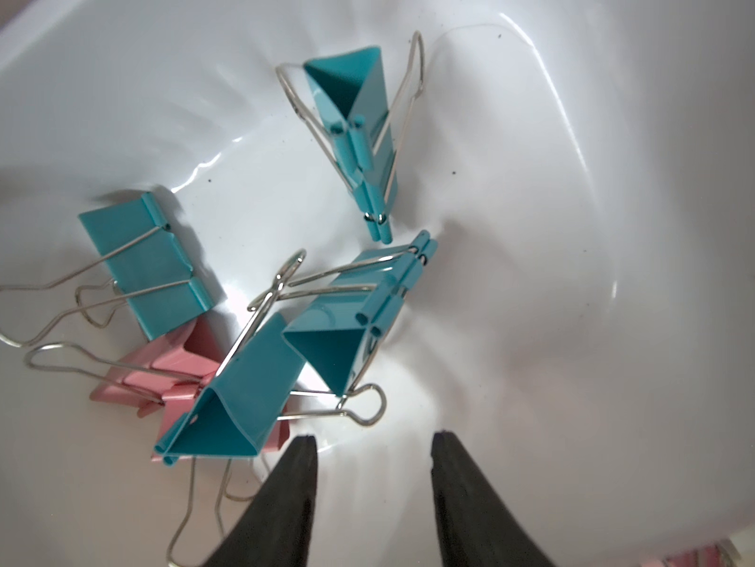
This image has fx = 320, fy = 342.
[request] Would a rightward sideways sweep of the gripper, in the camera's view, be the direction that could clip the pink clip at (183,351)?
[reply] no
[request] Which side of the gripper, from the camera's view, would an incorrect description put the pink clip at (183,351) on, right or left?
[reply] right
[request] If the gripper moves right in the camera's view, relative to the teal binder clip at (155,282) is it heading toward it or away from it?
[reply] away from it
